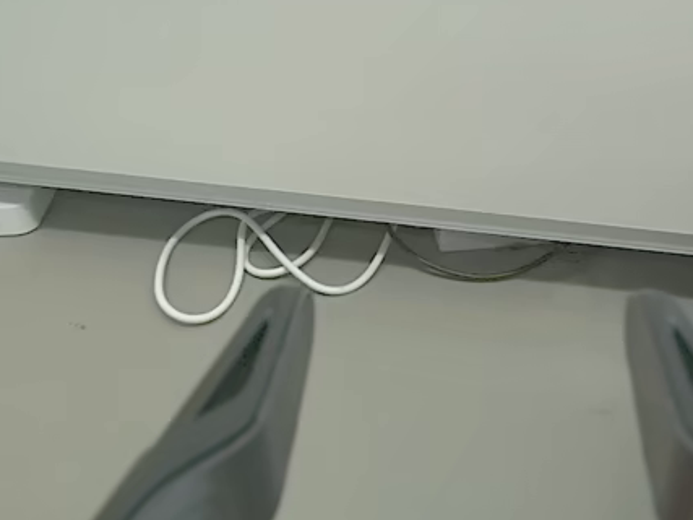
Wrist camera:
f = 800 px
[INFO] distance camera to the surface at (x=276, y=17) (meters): 0.596
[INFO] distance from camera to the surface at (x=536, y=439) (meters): 0.561
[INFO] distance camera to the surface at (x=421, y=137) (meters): 0.625
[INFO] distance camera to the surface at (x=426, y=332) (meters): 0.656
